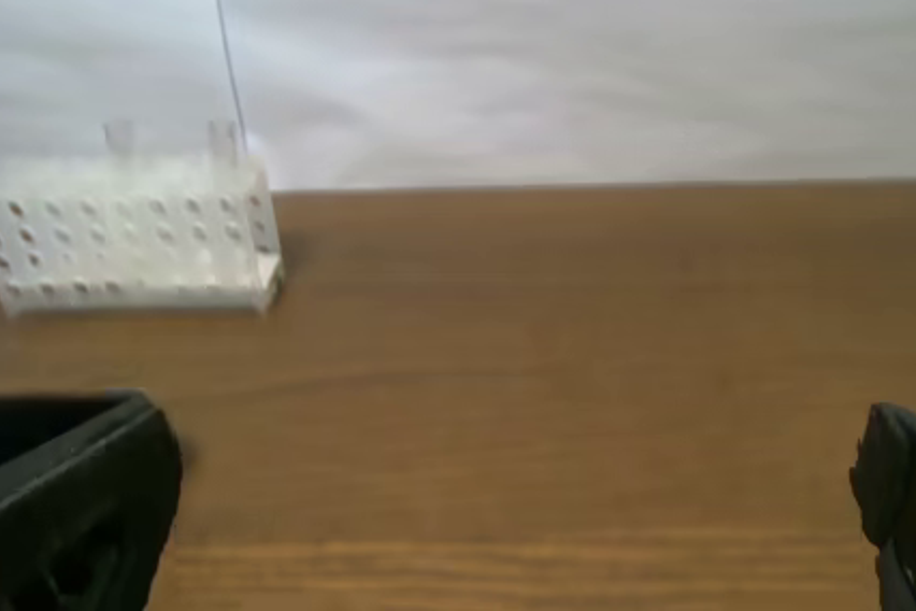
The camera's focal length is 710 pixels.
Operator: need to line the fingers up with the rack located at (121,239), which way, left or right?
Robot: Left.
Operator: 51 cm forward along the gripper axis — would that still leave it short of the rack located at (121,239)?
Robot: Nope.
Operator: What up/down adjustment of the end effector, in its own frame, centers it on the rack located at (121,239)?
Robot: Down by 14.8 cm.
